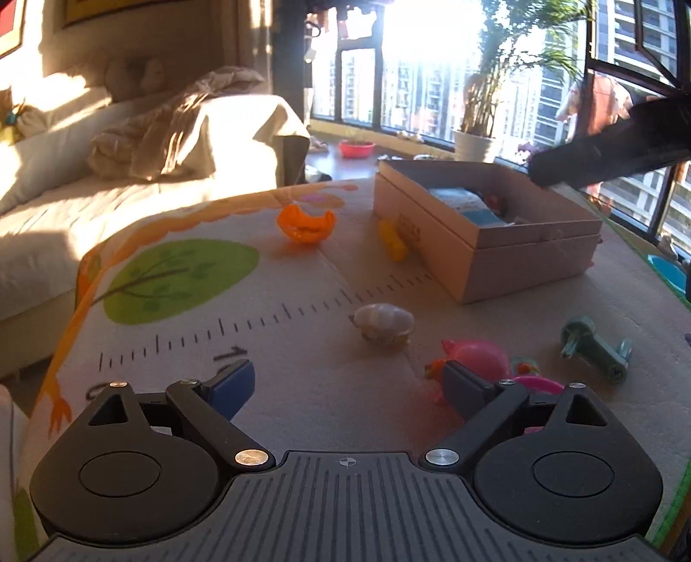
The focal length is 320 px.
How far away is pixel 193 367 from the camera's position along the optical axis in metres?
0.189

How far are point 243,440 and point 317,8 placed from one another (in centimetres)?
252.1

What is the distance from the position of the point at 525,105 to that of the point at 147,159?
7.451ft

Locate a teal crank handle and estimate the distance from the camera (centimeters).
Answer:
(598, 347), 18.1 centimeters

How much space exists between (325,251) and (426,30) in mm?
2936

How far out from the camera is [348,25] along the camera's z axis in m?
2.271

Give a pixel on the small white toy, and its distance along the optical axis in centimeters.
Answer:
[382, 322], 20.7 centimeters

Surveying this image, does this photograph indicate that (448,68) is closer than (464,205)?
No

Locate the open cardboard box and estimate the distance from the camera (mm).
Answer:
(530, 259), 248 mm

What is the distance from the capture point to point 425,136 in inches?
103.41

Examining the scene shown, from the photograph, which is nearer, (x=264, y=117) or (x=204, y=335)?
(x=204, y=335)

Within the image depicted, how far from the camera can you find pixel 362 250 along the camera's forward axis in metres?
0.320

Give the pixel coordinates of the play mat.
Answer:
[302, 389]

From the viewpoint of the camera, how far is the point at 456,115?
238.1 centimetres

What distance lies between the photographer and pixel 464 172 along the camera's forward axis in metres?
0.401

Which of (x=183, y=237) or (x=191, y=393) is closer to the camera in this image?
(x=191, y=393)

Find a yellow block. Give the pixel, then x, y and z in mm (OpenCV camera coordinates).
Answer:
[392,242], at (45, -41, 311)

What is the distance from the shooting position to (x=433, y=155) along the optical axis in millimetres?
2435

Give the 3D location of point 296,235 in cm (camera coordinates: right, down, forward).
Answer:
(-4.8, -4.8, 31.2)

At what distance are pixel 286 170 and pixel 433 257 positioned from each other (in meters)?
0.788

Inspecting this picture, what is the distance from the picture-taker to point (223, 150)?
0.777m

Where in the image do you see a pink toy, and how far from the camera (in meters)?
[479,359], 0.162 meters

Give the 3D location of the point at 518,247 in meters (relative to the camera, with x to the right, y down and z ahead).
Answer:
(0.138, -0.030, 0.233)
